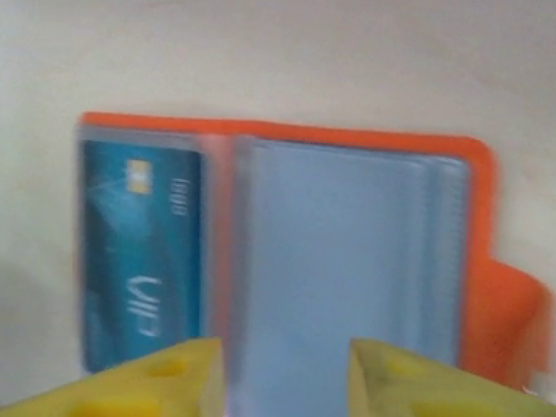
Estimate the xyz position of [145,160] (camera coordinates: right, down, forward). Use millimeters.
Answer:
(-44, -16, 188)

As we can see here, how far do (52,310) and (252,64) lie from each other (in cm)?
13.5

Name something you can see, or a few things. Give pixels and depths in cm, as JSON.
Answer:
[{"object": "holder", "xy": [468, 250], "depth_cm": 14.7}]

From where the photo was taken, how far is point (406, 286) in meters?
0.151

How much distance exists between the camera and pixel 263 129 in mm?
173

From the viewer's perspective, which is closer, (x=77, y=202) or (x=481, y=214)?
(x=481, y=214)

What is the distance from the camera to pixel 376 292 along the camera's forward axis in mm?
156

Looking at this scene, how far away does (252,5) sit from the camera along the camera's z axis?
0.550 ft

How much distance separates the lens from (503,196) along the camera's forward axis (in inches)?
5.69

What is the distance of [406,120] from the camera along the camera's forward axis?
15.3 centimetres

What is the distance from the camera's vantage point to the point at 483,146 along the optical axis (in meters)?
0.144

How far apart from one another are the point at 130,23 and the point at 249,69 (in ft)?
0.164

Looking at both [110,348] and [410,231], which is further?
[110,348]

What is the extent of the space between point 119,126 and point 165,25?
4.0cm

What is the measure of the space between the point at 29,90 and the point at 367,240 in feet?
0.485

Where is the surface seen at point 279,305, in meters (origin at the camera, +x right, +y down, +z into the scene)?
(0.000, 0.028, 0.170)

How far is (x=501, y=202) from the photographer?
145 millimetres

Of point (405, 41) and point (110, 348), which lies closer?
point (405, 41)
